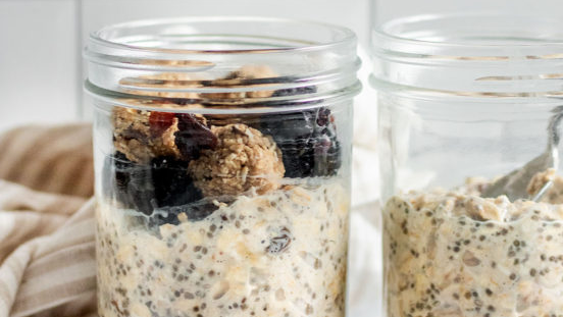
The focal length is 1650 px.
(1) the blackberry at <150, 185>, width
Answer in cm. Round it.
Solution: 2 centimeters.
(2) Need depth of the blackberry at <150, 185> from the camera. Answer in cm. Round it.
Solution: 56 centimeters.
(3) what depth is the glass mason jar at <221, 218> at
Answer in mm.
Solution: 553 millimeters.
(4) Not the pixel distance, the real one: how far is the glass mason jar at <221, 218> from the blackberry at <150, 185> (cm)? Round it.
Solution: 3 centimeters.
